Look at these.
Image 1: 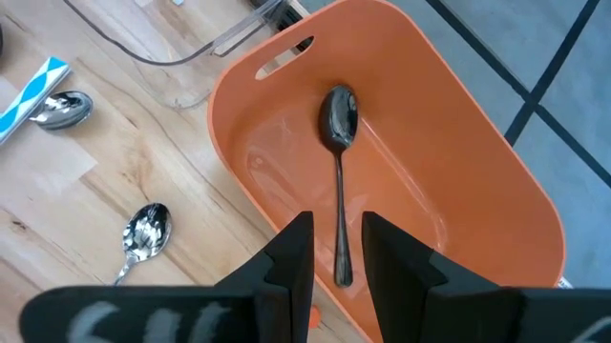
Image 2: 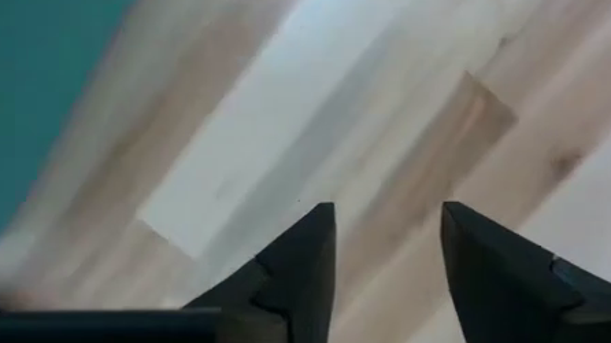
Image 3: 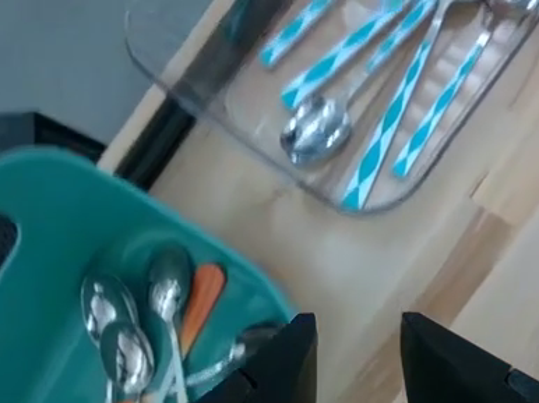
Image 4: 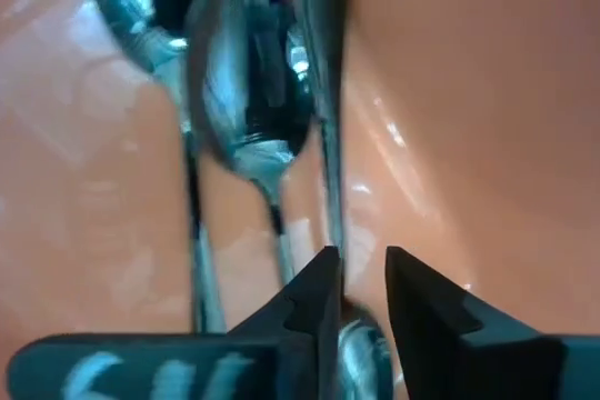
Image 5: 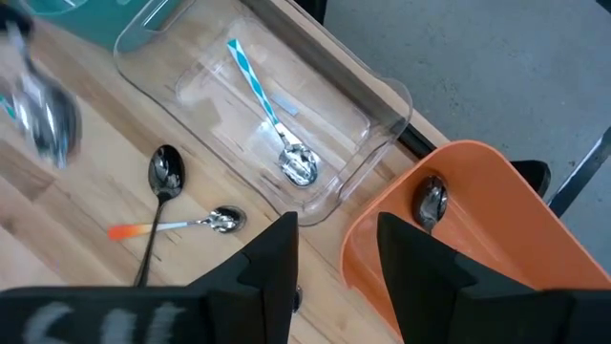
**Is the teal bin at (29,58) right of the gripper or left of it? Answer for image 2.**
left

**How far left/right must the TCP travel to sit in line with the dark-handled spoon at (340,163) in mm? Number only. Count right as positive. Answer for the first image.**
+21

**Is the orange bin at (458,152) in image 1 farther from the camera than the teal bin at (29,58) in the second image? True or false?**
True

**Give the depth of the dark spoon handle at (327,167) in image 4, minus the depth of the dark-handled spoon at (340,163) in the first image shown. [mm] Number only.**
-181

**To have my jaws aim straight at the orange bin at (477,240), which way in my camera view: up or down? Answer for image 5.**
down

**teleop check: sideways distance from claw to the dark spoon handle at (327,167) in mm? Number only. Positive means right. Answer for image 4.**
-11

